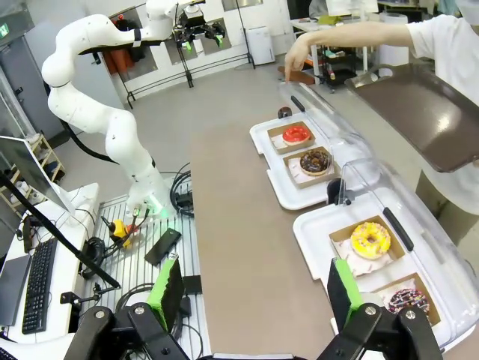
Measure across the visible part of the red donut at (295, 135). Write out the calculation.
Real size ≈ 9.4 cm
Opposite edges: (283, 139), (308, 130)
Size in pixels = √((308 - 283)² + (139 - 130)²) = 27 px
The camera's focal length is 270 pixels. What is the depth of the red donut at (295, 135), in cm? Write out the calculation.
Depth = focal length × real size / size in pixels = 270 × 9.4 / 27 = 94.0 cm
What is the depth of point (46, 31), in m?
2.791
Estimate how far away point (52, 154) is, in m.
2.994
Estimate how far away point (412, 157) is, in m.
1.957
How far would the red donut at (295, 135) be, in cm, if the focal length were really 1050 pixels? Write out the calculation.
Depth = focal length × real size / size in pixels = 1050 × 9.4 / 27 = 365.6 cm
